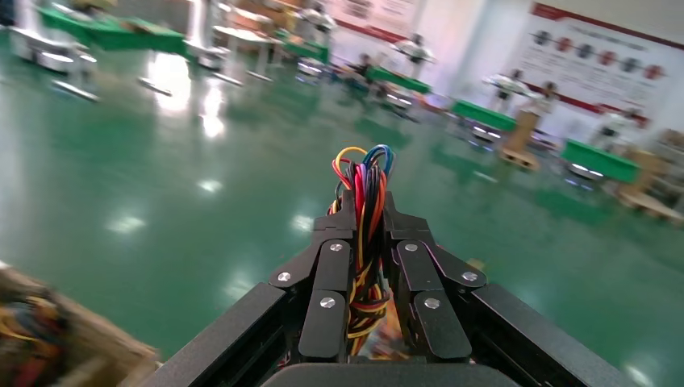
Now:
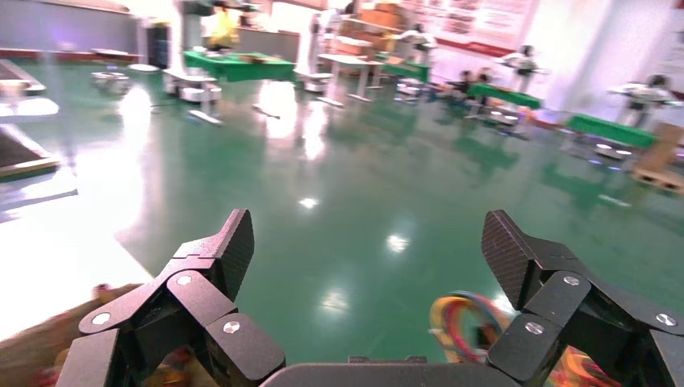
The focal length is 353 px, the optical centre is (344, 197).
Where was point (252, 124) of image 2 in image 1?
[137, 100]
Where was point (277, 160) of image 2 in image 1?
[170, 140]
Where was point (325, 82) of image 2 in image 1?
[222, 58]
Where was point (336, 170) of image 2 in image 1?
[236, 151]
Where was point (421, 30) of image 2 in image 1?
[321, 10]
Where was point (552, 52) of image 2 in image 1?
[439, 43]
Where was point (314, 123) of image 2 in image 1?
[210, 102]
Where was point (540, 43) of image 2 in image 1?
[429, 34]
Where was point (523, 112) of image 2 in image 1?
[416, 96]
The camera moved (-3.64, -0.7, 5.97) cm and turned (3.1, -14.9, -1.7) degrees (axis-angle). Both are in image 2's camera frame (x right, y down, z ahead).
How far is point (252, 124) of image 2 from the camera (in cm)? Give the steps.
Same point in image 1: (137, 100)
Lens distortion: small
Without the rotation = (137, 100) rotated by (-3.1, 14.9, 1.7) degrees = (250, 125)
Shift in x = 250 − 252 = -2 px, too small to triangulate
Depth by eye ≈ 340.8 cm
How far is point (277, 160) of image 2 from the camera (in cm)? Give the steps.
Same point in image 1: (170, 140)
Lens distortion: small
Without the rotation = (170, 140) rotated by (-3.1, 14.9, 1.7) degrees = (275, 160)
Shift in x = 275 − 277 = -2 px, too small to triangulate
Depth by eye ≈ 283.4 cm
